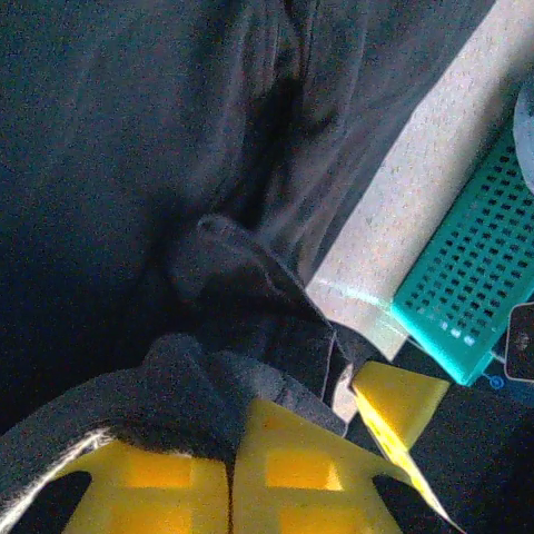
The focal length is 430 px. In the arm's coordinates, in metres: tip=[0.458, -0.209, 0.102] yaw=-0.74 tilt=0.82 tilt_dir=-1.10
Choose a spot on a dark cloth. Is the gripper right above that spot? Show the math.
Dark cloth: at (92, 127)
Where the gripper would land: (45, 249)
Offset right in the picture ~ 0.026 m
Offset up in the picture ~ 0.032 m
Picture right, in the arm's axes = (cos(yaw), sin(yaw)) = (cos(-0.74), sin(-0.74)) = (0.738, -0.674)
Picture up, in the arm's axes = (-sin(yaw), cos(yaw)) = (0.674, 0.738)
Move = offset right * picture right + offset up * picture up = 0.026 * (0.738, -0.674) + 0.032 * (0.674, 0.738) = (0.041, 0.006) m
Target = tip + move = (0.458, -0.209) + (0.041, 0.006) = (0.499, -0.203) m
Length of the move = sqrt(0.041**2 + 0.006**2) = 0.041 m
Lined up (within 0.02 m)? 0.041 >= 0.02, so no
